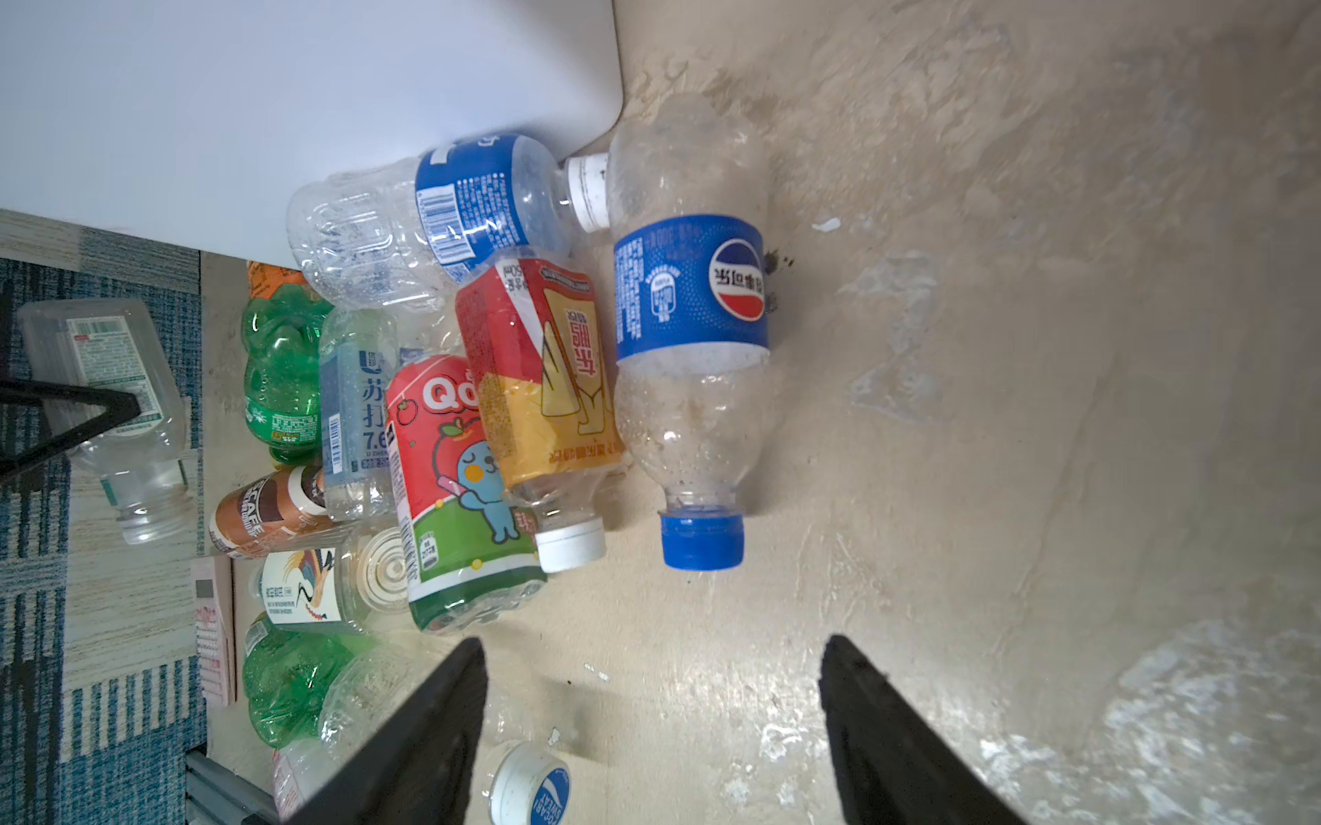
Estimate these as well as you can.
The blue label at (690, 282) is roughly 52 mm across.
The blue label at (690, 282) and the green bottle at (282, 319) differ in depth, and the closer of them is the blue label.
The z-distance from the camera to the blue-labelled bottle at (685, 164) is 157 mm.
